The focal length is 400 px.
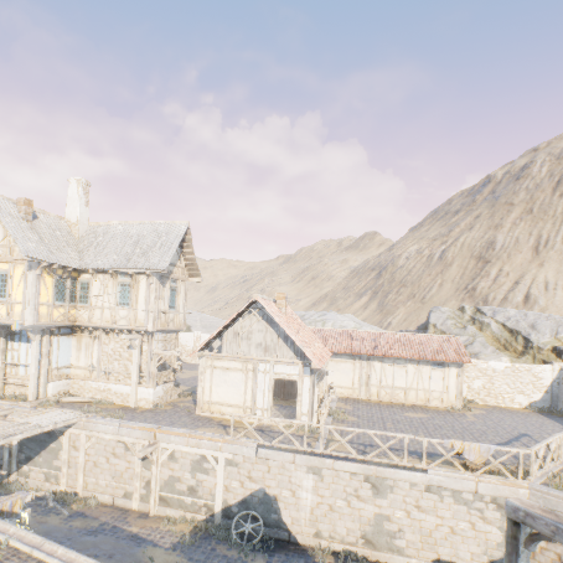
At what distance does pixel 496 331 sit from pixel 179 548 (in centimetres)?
2964

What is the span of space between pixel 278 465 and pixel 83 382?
1213 cm

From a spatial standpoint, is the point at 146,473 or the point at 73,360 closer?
the point at 146,473

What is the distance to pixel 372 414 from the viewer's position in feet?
72.2

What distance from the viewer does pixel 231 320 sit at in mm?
18276

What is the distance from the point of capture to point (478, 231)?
73.6m

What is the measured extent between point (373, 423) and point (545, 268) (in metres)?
48.3

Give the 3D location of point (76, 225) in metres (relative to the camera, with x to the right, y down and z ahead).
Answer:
(-11.77, -3.16, 21.98)

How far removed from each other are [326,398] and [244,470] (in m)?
6.18

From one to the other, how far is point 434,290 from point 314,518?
56.3 meters

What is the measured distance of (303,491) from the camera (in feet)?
46.8

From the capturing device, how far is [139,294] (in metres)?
19.7

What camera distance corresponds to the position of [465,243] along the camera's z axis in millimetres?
72163

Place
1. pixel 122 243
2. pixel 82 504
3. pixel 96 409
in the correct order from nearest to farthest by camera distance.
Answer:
1. pixel 82 504
2. pixel 96 409
3. pixel 122 243

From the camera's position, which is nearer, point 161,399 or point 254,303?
point 254,303

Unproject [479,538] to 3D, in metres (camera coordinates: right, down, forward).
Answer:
(6.49, 8.57, 13.12)

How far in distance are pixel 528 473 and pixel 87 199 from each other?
81.2ft

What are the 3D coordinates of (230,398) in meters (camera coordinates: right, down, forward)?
(-2.56, 5.76, 18.73)

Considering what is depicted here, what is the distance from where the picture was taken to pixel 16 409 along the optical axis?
16.8 m

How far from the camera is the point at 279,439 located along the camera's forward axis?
15980mm

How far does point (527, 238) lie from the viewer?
210 feet

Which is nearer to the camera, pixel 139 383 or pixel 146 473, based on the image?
pixel 146 473

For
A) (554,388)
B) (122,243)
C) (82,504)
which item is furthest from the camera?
(554,388)
